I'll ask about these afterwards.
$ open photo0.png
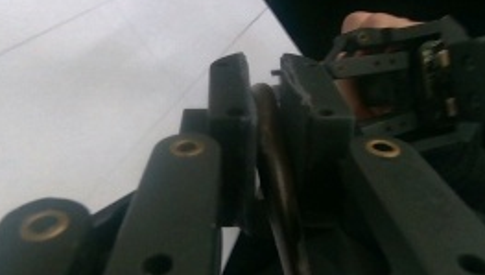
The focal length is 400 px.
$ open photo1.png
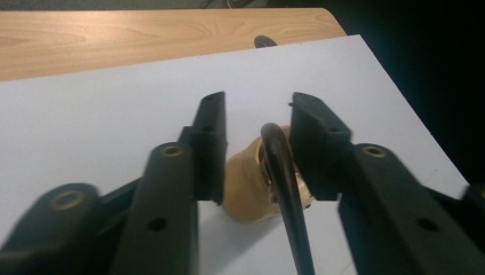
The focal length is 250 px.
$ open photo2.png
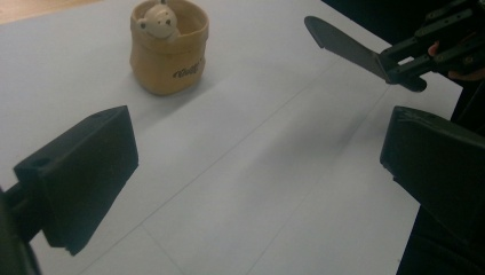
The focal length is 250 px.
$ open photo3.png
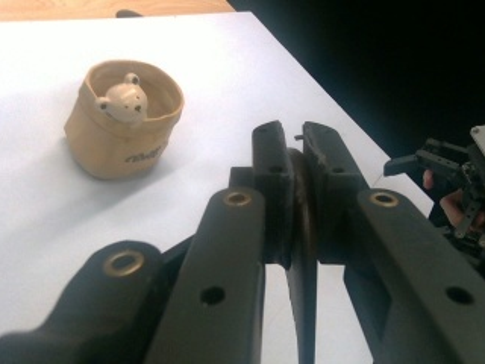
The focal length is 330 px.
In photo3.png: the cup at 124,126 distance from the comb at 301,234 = 0.197 m
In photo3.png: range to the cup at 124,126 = 0.250 m
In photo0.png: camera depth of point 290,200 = 0.090 m
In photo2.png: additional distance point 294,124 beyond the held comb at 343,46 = 0.101 m
